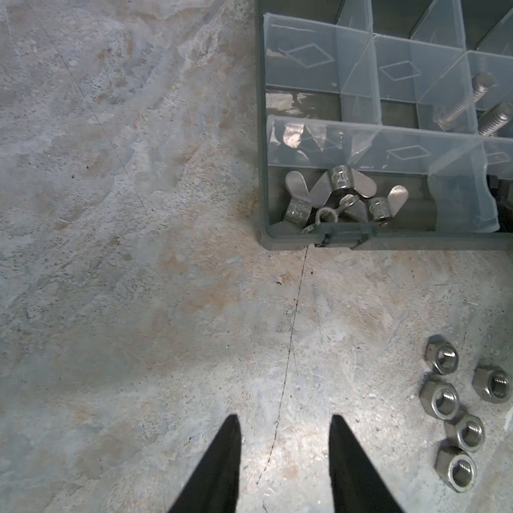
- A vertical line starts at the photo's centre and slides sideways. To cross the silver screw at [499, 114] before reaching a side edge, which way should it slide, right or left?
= right
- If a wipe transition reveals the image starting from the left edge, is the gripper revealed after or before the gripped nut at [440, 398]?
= before
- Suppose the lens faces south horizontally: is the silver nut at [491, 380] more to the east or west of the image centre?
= west
